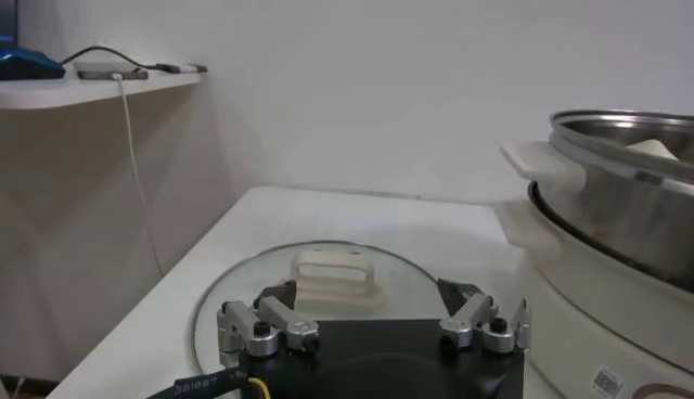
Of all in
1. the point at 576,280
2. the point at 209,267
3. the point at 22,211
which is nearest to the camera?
the point at 576,280

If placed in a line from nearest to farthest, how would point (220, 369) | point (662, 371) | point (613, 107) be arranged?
1. point (662, 371)
2. point (220, 369)
3. point (613, 107)

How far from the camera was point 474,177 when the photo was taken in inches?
26.24

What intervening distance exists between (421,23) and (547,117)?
10.57 inches

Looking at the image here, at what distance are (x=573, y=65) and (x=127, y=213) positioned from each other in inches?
36.08

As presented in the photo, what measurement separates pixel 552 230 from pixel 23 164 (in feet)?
3.27

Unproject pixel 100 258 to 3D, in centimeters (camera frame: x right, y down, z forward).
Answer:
(-59.0, 12.7, 84.8)

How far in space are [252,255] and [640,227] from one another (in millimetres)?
420

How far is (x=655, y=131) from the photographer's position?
393 mm

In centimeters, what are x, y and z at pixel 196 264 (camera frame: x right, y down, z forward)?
(-19.8, 7.7, 46.9)

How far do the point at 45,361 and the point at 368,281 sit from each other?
116.3cm

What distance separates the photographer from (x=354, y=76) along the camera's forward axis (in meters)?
0.62

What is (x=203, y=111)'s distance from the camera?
681 millimetres

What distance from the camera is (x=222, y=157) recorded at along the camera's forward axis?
713 mm

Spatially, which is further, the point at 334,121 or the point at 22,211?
the point at 22,211

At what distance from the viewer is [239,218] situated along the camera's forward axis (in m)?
0.59

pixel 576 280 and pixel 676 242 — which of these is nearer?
pixel 676 242

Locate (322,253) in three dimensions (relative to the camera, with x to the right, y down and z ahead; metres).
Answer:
(-0.026, 0.051, 0.382)

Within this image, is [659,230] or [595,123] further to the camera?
[595,123]

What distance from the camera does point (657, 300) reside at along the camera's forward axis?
0.23 metres

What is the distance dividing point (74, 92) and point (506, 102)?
0.62 metres

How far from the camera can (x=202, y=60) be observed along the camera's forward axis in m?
0.65

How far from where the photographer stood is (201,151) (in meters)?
0.71
